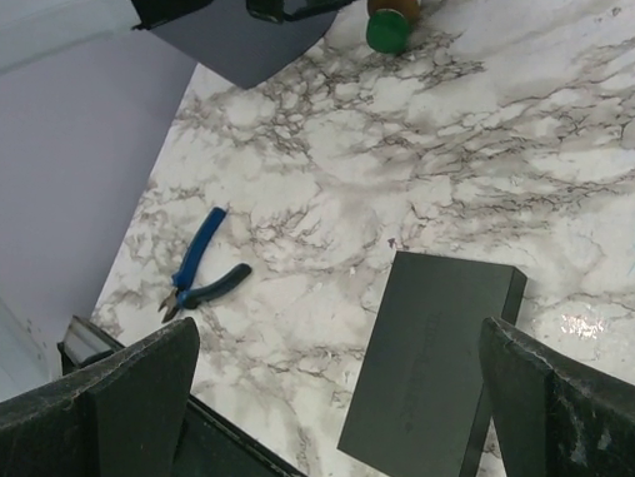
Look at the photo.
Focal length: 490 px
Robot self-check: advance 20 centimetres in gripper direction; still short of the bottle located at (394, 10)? Yes.
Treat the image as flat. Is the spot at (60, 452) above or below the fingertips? Below.
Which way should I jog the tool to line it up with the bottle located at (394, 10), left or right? Right.
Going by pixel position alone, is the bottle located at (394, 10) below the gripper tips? No.
